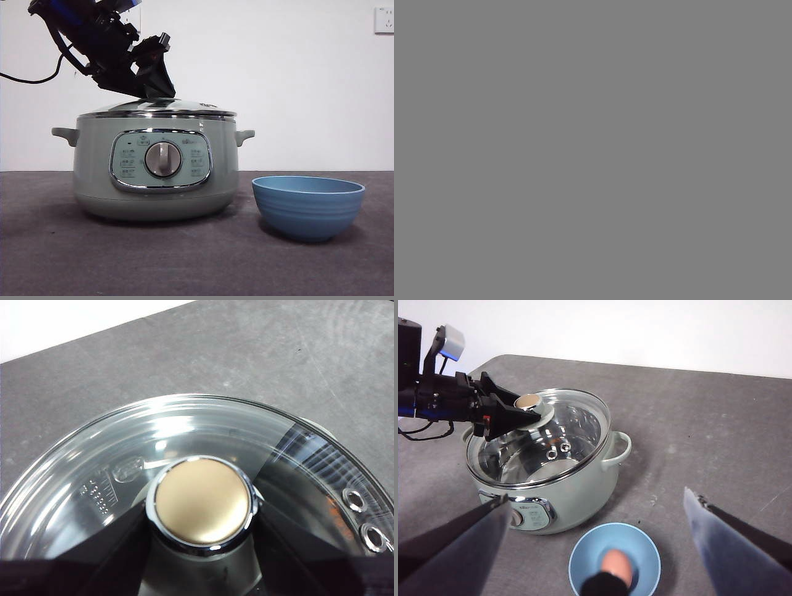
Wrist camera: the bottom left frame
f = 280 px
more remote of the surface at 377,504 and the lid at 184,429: lid at 184,429
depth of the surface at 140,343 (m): 0.537
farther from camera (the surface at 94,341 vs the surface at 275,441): surface at 94,341
